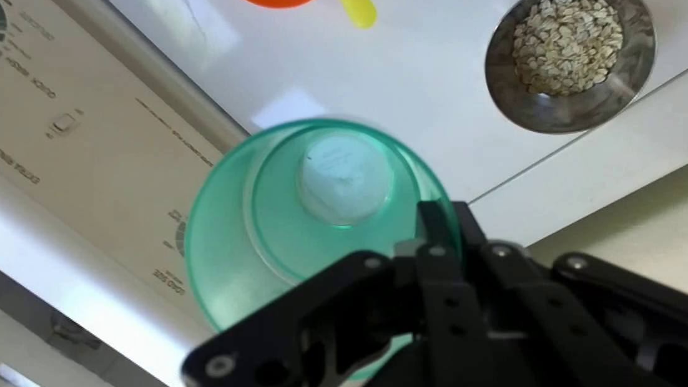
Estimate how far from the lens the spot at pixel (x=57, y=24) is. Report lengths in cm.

43

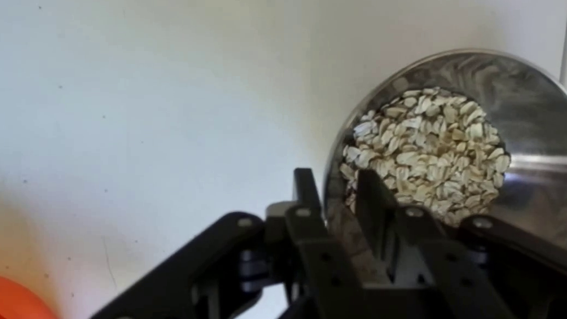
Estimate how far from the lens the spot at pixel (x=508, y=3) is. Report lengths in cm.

23

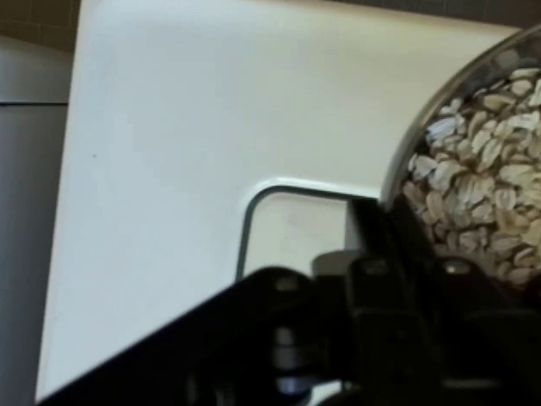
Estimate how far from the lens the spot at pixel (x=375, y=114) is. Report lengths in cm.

28

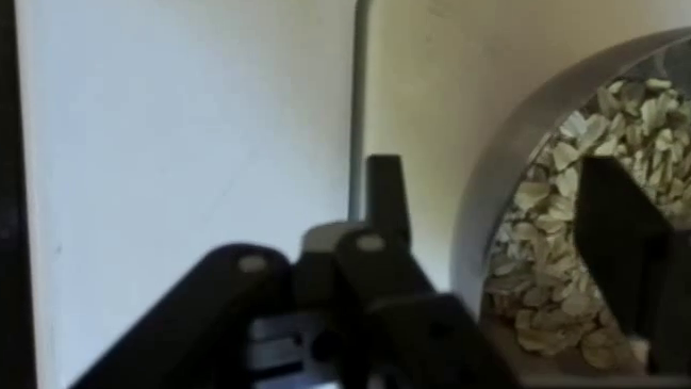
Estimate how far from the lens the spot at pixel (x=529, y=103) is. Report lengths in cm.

22

